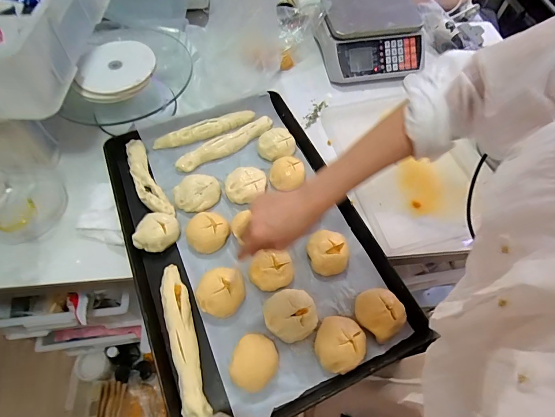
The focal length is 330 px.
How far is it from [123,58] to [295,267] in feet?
1.77

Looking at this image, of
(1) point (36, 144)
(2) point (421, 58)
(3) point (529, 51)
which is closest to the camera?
(3) point (529, 51)

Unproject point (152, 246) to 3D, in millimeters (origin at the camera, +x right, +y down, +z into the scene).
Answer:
(-218, 65, 575)

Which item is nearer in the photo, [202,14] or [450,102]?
[450,102]

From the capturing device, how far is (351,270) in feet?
1.89

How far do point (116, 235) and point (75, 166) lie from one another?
211 millimetres

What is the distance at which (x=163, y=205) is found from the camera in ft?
2.05

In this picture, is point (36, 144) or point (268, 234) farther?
point (36, 144)

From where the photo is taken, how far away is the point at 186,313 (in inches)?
20.74

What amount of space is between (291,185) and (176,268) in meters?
0.26

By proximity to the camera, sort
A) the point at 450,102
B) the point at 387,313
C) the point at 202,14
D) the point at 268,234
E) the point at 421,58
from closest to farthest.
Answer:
the point at 450,102
the point at 268,234
the point at 387,313
the point at 421,58
the point at 202,14

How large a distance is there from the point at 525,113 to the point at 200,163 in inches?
21.81

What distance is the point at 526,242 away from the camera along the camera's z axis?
0.773 ft

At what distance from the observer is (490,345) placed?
26.7cm

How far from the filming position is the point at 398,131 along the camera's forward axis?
389 mm

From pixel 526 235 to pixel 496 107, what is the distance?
0.13 m

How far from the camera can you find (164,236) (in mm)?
578

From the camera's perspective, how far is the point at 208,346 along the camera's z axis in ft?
1.69

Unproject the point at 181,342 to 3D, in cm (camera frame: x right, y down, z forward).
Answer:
(-14.5, 20.1, 50.2)

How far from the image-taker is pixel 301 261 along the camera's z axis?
57.0cm

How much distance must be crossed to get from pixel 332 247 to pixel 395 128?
0.24 meters

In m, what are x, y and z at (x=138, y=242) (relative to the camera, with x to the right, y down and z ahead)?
(-0.243, 0.058, 0.576)

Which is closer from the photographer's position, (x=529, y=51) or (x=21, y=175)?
(x=529, y=51)
